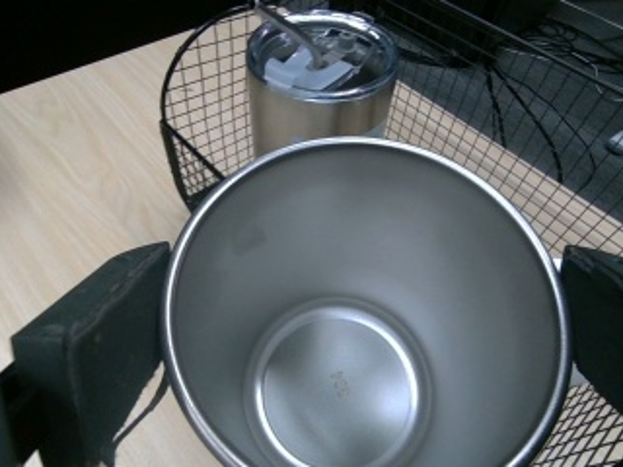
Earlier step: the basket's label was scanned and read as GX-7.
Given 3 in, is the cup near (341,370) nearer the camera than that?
no
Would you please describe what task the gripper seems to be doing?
Moving a metal cup at a wire basket
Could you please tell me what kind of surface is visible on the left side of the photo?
A light wood-grain tabletop
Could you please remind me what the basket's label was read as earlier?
The basket's label was read as GX-7.
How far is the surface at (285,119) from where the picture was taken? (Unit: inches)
9.0 in
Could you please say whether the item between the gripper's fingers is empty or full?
Empty
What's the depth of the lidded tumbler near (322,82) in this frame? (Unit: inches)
8.9 in
